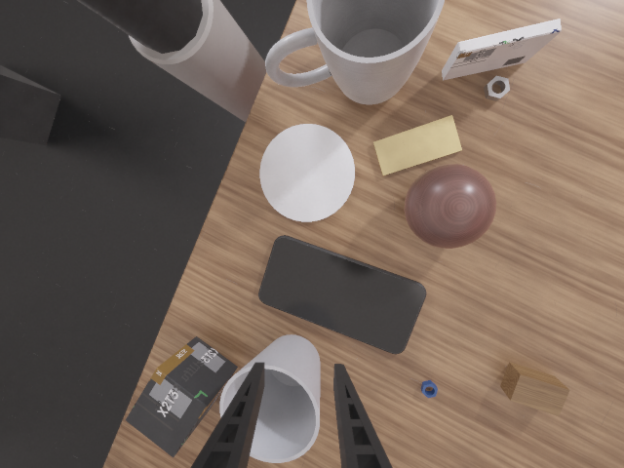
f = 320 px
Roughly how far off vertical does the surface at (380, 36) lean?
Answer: Roughly 90 degrees
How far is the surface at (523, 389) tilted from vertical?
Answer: Roughly 90 degrees
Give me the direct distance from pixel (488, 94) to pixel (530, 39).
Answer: Roughly 5 cm
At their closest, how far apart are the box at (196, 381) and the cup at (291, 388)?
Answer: Roughly 2 cm
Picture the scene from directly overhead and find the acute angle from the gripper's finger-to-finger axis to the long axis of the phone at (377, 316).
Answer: Roughly 17 degrees
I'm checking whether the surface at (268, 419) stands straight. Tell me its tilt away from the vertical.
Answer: Roughly 9 degrees
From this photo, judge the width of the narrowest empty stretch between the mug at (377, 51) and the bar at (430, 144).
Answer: Roughly 3 cm
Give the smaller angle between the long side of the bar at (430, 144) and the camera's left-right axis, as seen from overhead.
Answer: Roughly 17 degrees
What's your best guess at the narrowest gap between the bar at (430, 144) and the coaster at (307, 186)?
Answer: Roughly 2 cm
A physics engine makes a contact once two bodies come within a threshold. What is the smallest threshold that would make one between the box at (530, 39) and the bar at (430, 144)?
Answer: Roughly 3 cm
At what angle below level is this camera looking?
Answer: Roughly 79 degrees
